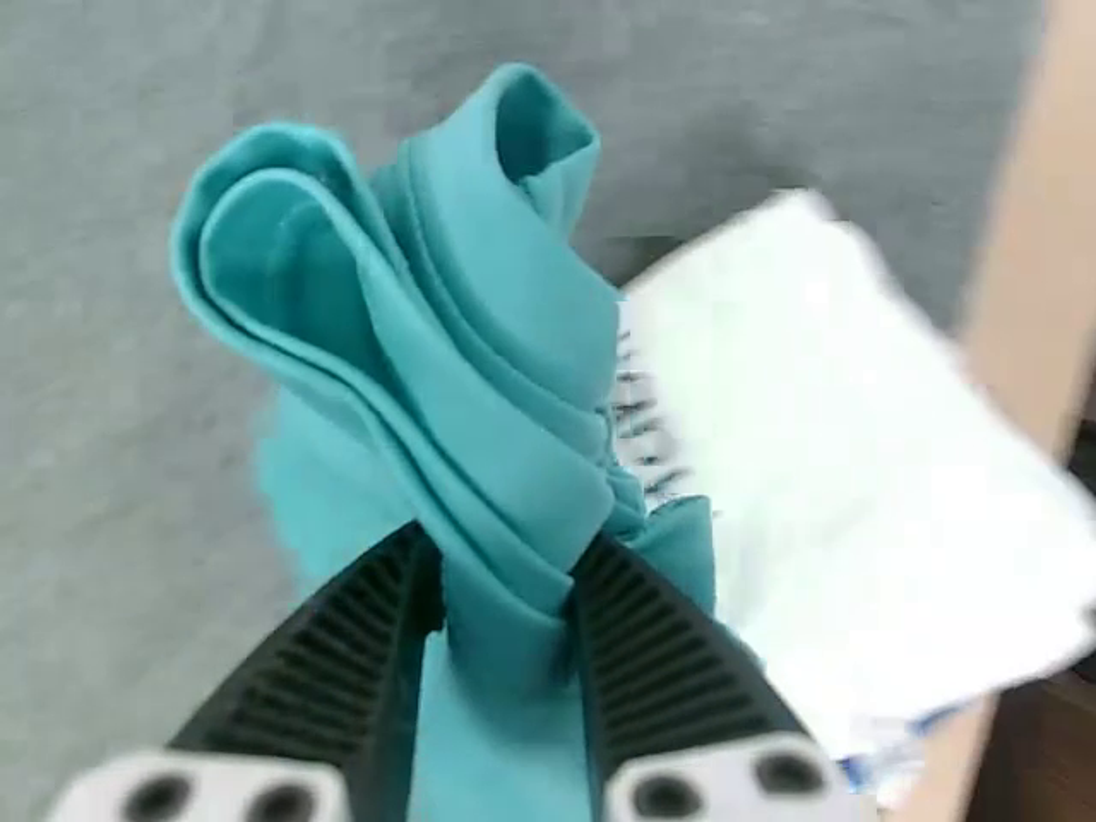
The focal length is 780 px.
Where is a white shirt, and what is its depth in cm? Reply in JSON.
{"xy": [822, 430], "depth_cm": 26.0}
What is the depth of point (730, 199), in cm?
28.0
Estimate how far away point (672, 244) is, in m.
0.28
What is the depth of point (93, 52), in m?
0.32
